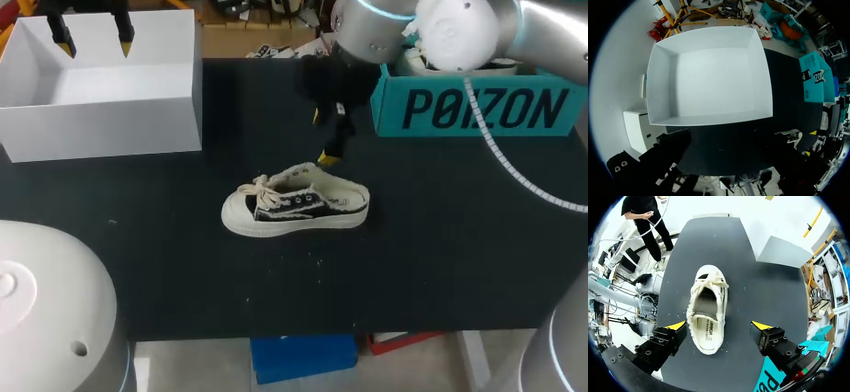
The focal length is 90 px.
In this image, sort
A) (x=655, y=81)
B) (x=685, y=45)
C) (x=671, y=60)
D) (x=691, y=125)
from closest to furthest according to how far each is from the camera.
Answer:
(x=691, y=125) < (x=655, y=81) < (x=685, y=45) < (x=671, y=60)

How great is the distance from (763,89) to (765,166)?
464 millimetres

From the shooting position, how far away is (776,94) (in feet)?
1.147

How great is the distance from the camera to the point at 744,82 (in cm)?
34.3

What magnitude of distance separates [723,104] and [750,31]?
0.302m

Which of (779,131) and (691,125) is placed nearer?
(691,125)

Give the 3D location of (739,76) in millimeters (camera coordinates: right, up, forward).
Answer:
(69, 99, 342)

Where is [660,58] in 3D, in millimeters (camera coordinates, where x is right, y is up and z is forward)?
(-254, 175, 250)

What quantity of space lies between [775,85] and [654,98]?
50.2 centimetres

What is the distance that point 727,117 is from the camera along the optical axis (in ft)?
0.861

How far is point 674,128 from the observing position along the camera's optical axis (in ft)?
1.114

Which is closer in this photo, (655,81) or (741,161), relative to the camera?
(655,81)

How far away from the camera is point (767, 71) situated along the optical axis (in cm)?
20.5

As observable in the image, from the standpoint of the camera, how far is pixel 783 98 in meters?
0.351

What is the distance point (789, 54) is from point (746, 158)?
72.21 inches

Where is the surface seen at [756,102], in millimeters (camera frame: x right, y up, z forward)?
(131, -8, 315)

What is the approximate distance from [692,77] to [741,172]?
0.555 meters

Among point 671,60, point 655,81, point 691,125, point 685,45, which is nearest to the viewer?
point 691,125

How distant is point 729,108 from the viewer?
34.4 centimetres

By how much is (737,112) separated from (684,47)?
1.157 ft

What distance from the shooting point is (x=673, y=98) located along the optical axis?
0.337m

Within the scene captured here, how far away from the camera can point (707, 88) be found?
340 mm
